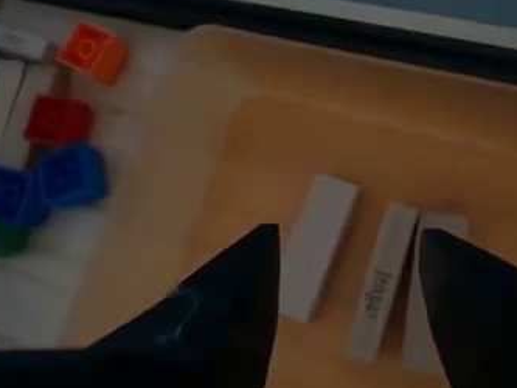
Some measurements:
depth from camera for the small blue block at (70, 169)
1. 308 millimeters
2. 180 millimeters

1

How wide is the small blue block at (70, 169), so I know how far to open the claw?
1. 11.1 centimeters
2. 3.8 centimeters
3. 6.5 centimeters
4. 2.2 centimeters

2

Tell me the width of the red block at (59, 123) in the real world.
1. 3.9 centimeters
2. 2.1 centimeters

1

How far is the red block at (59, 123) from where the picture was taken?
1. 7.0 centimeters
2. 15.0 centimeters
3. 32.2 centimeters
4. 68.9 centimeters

3

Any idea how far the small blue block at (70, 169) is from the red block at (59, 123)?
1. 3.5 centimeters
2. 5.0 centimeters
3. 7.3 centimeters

1

